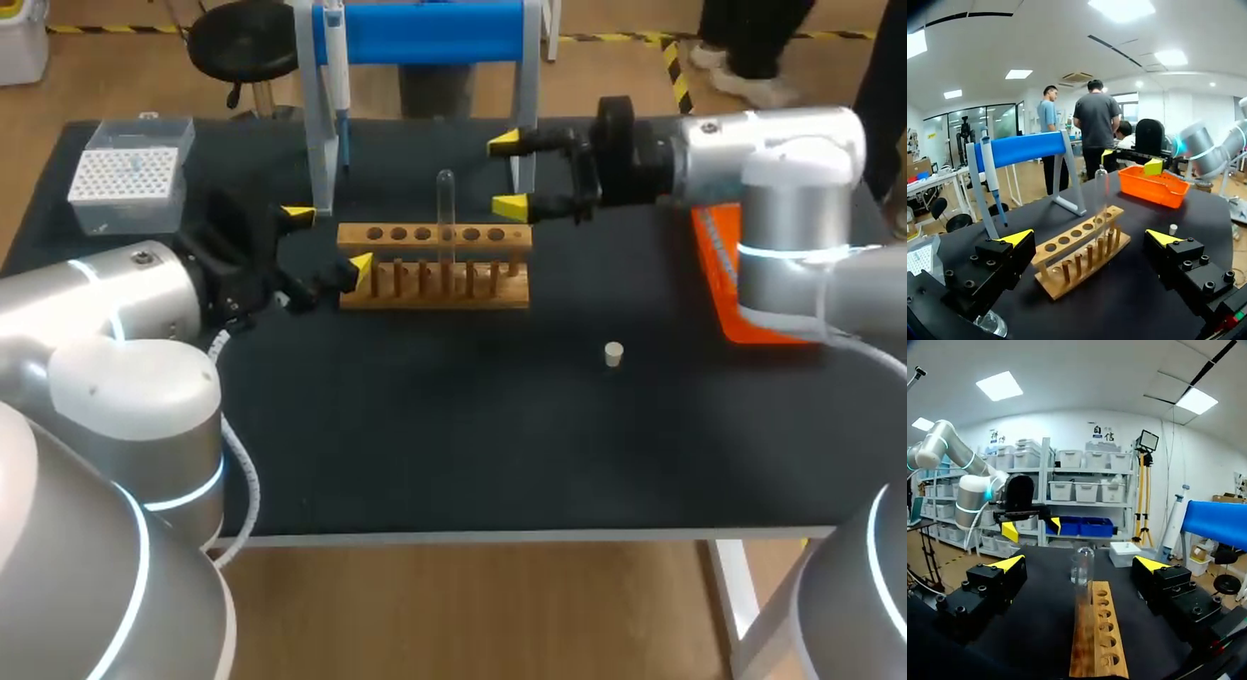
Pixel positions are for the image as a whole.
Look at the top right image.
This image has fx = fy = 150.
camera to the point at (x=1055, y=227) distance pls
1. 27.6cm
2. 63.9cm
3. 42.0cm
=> 3. 42.0cm
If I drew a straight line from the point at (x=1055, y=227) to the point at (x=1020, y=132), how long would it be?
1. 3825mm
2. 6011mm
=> 2. 6011mm
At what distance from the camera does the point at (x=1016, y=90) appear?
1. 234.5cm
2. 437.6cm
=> 2. 437.6cm
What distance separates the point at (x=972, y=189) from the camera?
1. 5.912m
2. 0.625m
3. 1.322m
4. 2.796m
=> 4. 2.796m
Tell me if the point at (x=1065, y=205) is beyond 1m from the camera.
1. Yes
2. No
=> 2. No
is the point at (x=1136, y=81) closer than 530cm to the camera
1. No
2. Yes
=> 2. Yes
